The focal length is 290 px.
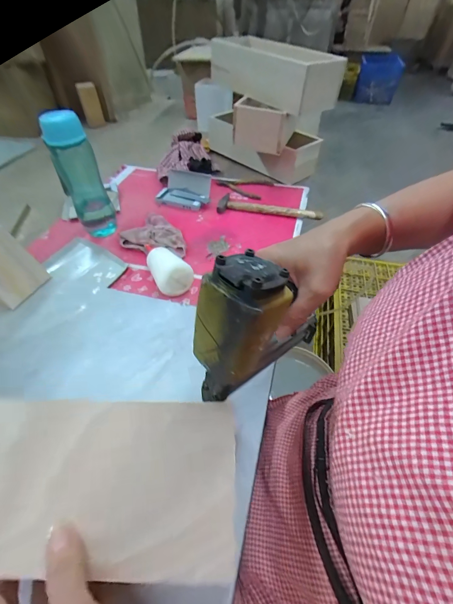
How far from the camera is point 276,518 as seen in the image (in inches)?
11.98

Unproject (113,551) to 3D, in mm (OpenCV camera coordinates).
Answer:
(-82, 180, 209)

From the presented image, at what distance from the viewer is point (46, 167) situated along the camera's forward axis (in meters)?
0.85

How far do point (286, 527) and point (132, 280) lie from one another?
44.9cm

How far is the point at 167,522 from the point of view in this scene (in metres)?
0.22

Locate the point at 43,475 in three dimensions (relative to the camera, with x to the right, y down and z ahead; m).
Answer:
(-0.152, 0.144, 0.240)

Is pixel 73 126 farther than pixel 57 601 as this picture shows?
Yes

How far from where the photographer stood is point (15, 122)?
3.333 ft

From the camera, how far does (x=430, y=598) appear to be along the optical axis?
11.5 centimetres

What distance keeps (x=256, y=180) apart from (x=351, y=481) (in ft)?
2.54

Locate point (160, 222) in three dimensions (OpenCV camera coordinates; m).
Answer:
(-0.145, -0.175, 0.638)

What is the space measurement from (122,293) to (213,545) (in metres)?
0.40

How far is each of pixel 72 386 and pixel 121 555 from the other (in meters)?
0.23

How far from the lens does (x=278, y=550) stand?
0.938ft

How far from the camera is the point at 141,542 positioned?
0.21 m

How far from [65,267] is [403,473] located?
608 mm

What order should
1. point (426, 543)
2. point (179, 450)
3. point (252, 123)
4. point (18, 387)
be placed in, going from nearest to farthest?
point (426, 543) < point (179, 450) < point (18, 387) < point (252, 123)

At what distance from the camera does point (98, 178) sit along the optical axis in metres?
0.62

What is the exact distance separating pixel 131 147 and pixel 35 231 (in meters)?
0.65

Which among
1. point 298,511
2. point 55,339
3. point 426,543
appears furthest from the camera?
point 55,339

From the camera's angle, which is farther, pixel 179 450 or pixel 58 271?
pixel 58 271

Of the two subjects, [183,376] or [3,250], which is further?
[3,250]

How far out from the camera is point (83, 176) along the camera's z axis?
0.61 metres
